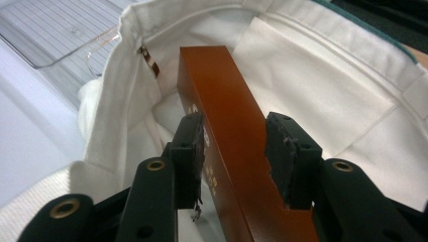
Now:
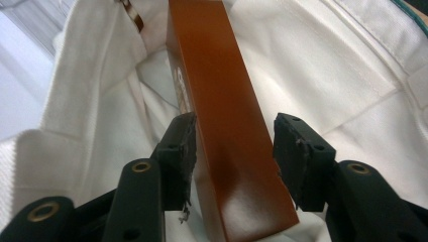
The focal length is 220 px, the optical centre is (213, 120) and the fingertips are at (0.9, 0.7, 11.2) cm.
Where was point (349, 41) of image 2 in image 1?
[343, 68]
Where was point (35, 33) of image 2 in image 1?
[61, 90]
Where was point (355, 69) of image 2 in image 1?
[353, 91]
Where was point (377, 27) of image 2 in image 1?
[364, 54]
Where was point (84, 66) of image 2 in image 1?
[116, 106]
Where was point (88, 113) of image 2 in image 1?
[119, 148]
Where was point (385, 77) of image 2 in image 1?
[381, 95]
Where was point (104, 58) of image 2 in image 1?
[130, 100]
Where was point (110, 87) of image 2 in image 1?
[132, 127]
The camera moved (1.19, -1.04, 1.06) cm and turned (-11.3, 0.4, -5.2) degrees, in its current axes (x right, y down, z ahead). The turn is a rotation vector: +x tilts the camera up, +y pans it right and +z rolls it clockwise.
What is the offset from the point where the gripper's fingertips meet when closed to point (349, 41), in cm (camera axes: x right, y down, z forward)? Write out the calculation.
Same point in image 1: (343, 68)
Lens distortion: small
Corrected for the turn = (343, 68) rotated by (11.3, -0.4, 5.2) degrees = (356, 33)
Shift in y = 33 − 41 = -8 px, too small to triangulate
Depth ≈ 17.7 cm
Right of the camera ≈ 11.1 cm
Down from the camera ≈ -6.4 cm
From the fingertips = (right, down, depth) − fingertips = (11.1, -6.4, 17.7) − (0.9, 0.7, 11.2) = (10.2, -7.1, 6.5) cm
Between the fingers? no
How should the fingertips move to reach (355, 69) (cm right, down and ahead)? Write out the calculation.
Same point in image 1: (353, 91)
Lens distortion: small, but the shift is too small to rely on once the turn is undone
Depth ≈ 17.9 cm
Right of the camera ≈ 11.7 cm
Down from the camera ≈ -4.3 cm
From the fingertips = (right, down, depth) − fingertips = (11.7, -4.3, 17.9) − (0.9, 0.7, 11.2) = (10.8, -5.0, 6.7) cm
Between the fingers? no
